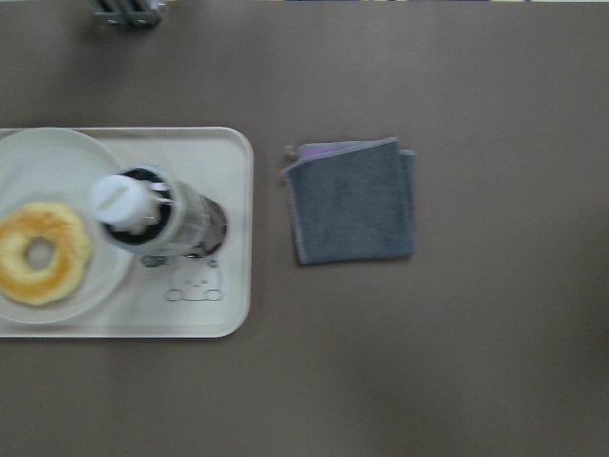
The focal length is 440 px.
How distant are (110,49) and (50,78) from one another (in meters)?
0.074

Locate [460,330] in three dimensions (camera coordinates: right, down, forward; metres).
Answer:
(0.163, 0.109, 0.464)

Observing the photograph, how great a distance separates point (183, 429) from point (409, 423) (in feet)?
0.775

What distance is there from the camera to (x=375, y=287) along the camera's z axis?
469 millimetres

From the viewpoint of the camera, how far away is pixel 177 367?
1.525 feet

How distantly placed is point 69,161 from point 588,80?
0.574 metres

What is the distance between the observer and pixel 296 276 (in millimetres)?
471

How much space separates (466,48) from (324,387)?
40.1cm

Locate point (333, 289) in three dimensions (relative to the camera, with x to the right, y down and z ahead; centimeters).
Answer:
(3.0, 6.7, 46.9)

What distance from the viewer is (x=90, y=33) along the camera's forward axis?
494 millimetres

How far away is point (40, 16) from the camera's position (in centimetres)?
49.6

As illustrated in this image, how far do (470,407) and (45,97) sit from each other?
569 mm

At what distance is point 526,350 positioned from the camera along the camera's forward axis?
0.462 meters

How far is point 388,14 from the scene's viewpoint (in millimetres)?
491

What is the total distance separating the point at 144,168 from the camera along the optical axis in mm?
342

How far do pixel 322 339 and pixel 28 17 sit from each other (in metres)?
0.488

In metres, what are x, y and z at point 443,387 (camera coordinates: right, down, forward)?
(0.144, 0.167, 0.460)

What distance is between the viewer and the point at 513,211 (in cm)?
47.3
